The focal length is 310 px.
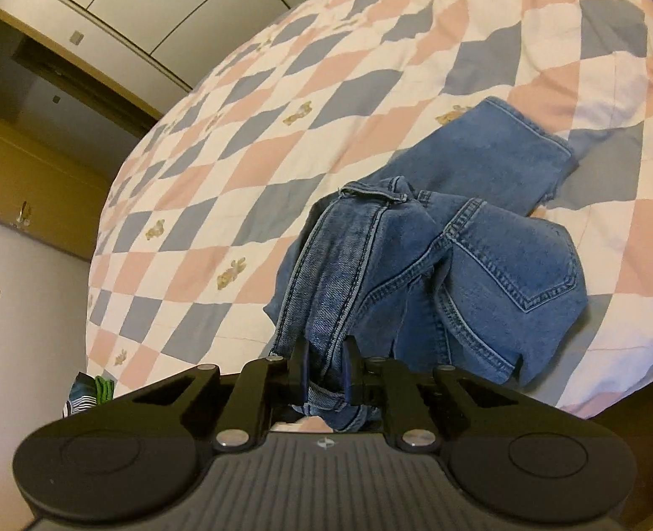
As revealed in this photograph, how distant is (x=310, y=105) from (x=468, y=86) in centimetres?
32.3

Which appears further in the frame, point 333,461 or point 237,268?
point 237,268

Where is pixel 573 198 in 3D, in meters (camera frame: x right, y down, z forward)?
(0.286, -0.077, 0.265)

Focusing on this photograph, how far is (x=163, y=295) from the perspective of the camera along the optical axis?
2.026 feet

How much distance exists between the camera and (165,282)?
2.073 feet

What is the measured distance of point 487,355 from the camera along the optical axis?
0.219m

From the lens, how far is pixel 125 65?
150.1 cm

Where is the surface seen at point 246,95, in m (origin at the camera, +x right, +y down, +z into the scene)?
(-0.220, -0.472, 0.746)

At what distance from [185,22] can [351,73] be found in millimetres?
1825

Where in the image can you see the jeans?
[476,257]

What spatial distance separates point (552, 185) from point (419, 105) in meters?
0.257

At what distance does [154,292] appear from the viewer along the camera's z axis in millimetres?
643

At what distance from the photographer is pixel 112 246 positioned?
901 mm

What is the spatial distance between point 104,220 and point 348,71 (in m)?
1.134

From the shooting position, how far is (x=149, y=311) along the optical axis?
0.632 meters

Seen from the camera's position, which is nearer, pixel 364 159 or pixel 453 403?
pixel 453 403

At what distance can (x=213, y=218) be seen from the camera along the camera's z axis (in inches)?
23.92

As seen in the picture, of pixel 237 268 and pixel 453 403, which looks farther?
pixel 237 268
